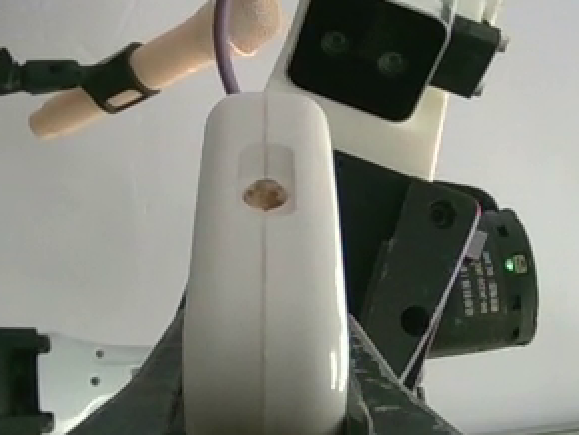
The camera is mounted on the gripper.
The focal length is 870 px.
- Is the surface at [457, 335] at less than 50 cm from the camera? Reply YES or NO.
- YES.
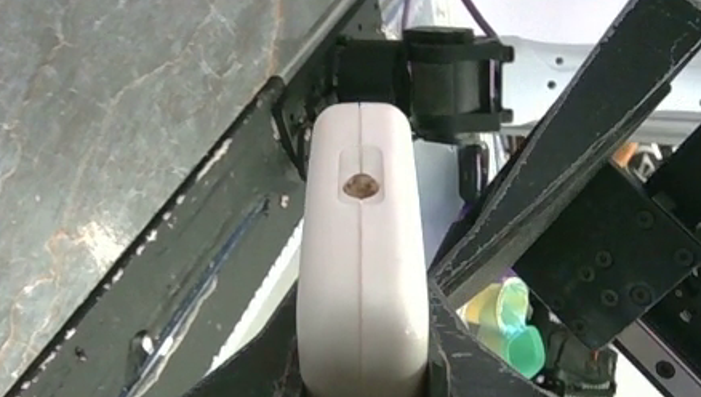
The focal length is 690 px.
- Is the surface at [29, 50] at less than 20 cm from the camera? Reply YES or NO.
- NO.
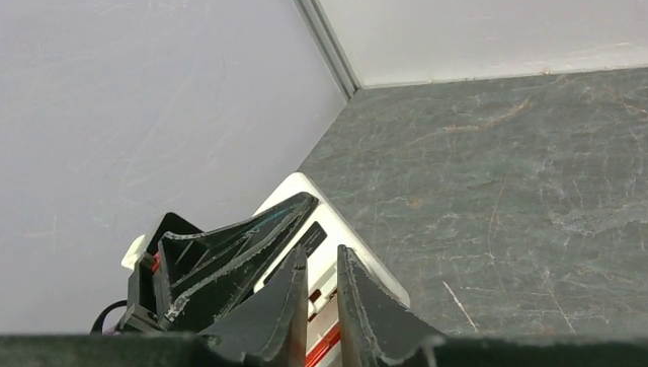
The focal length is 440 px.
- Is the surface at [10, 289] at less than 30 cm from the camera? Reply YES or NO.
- NO.
